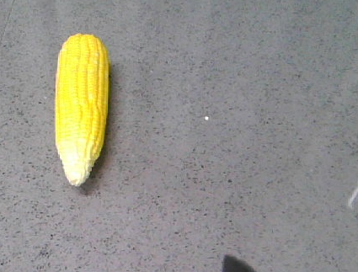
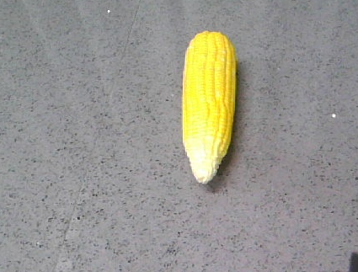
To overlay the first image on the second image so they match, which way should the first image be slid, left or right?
Right.

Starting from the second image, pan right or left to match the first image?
Right.

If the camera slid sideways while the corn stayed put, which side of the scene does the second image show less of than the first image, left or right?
Right.

